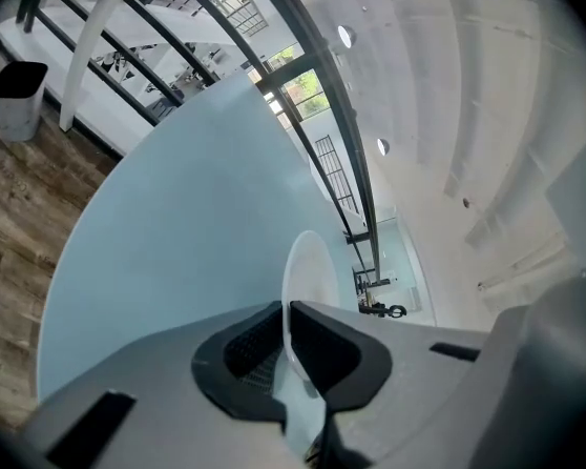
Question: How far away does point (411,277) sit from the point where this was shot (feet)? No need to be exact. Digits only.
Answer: 15

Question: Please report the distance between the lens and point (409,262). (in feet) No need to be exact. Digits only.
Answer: 15

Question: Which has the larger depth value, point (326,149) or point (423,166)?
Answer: point (326,149)

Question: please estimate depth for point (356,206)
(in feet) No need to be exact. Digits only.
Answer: 17

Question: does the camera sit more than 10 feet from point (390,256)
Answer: Yes.

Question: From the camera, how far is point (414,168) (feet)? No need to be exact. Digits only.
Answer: 14

